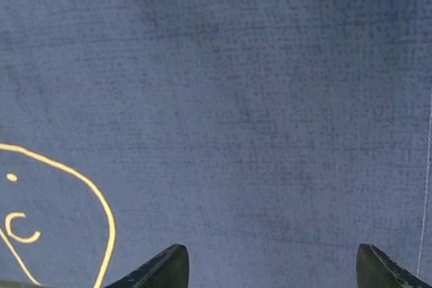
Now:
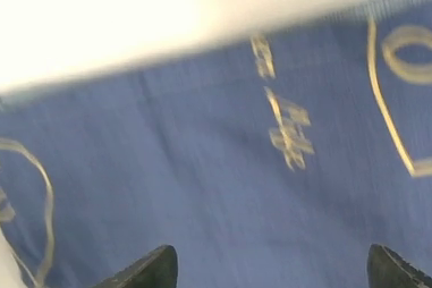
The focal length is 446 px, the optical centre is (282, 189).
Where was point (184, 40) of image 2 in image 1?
out of view
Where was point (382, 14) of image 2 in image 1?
out of view
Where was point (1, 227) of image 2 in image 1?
out of view
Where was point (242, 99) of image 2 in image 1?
out of view
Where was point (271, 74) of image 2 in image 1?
out of view
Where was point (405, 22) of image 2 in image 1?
out of view
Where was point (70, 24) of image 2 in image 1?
out of view
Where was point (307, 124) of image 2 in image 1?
out of view
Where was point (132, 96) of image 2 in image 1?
out of view
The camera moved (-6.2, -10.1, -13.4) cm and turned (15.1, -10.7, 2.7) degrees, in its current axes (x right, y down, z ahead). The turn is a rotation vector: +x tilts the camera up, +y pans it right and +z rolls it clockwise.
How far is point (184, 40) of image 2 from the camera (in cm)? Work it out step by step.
In image 1: out of view, so can't triangulate
Depth ≈ 33.7 cm
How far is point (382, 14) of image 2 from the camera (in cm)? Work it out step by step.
In image 1: out of view, so can't triangulate
Depth ≈ 27.4 cm
